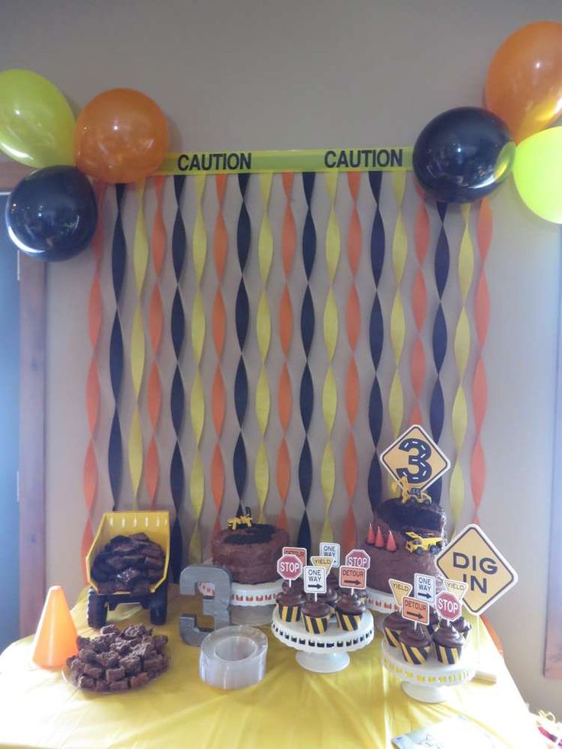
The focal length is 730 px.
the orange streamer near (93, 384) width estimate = 4 cm.
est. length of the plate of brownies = 25 cm.
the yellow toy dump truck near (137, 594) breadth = 22 cm.
